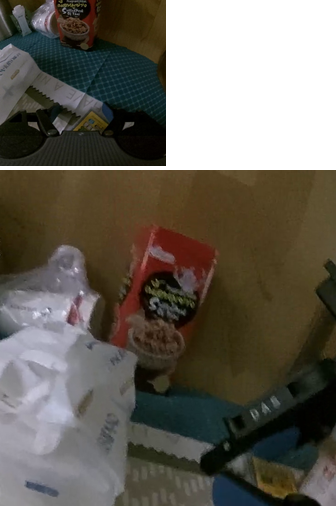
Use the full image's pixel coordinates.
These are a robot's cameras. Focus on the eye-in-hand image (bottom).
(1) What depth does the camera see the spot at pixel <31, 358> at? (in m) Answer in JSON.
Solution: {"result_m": 0.161}
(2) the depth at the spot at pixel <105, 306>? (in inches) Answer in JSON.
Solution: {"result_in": 17.5}
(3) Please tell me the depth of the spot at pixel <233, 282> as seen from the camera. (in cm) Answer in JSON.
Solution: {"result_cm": 48.1}
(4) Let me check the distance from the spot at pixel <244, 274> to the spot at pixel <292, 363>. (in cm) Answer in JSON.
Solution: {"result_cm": 16.2}
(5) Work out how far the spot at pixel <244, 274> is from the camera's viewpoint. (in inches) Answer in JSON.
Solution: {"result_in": 18.9}
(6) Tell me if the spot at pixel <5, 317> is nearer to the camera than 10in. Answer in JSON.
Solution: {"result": false}
